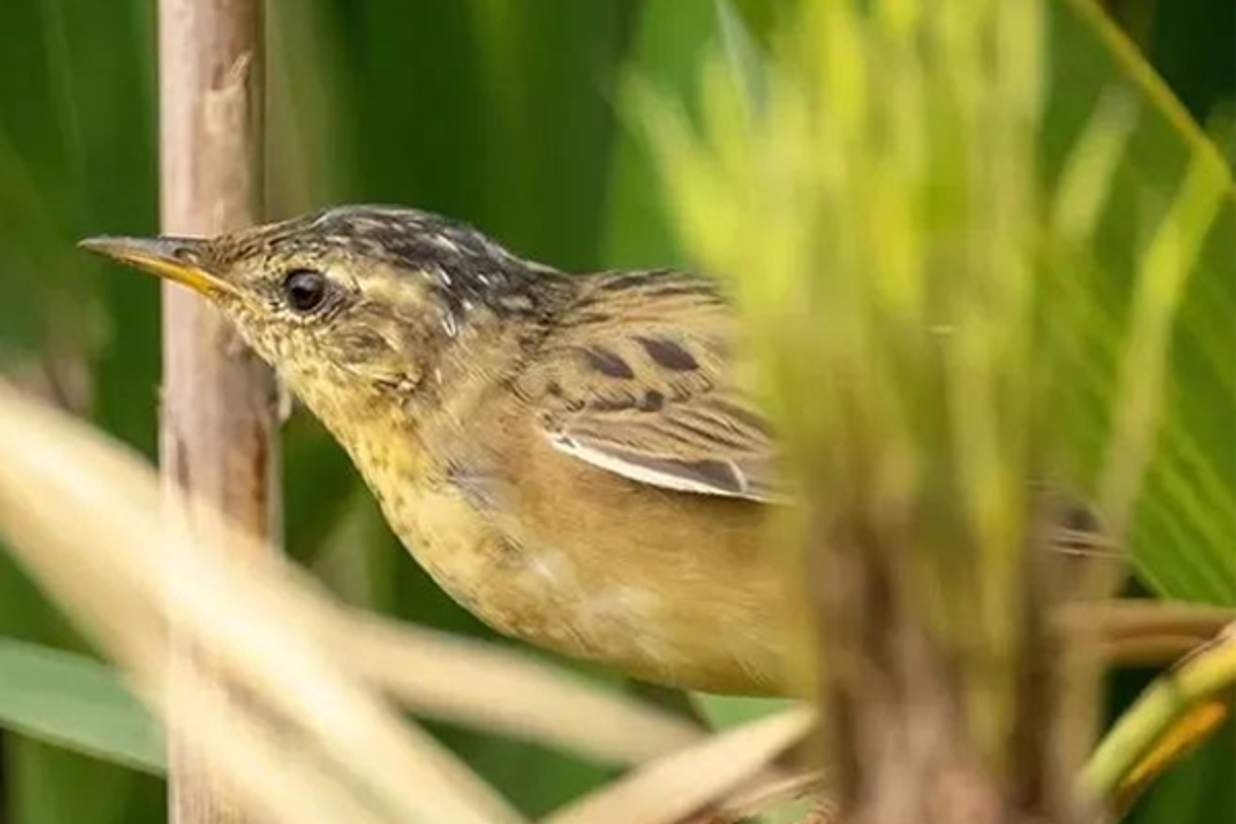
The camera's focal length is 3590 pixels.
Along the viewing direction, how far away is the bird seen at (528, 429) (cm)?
30.1
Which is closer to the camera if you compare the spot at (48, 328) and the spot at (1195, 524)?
spot at (1195, 524)
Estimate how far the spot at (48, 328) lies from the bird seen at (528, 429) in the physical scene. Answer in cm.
4.6
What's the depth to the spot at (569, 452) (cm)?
29.7
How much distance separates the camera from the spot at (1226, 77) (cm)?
30.3
